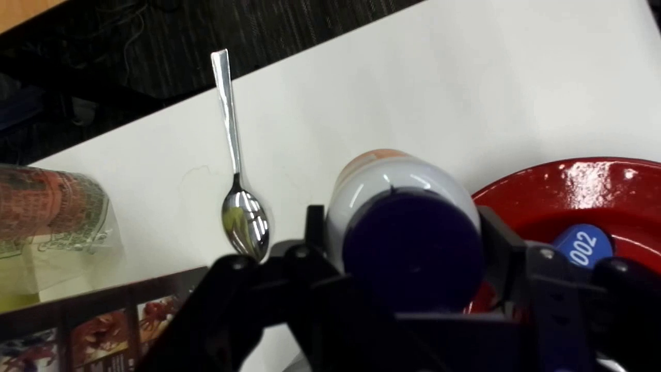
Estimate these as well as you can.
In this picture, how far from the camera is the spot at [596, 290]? 11.2 centimeters.
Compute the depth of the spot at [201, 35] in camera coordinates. 127.1 centimeters.
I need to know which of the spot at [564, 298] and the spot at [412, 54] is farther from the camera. The spot at [412, 54].
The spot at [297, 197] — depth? 33.2 centimeters.
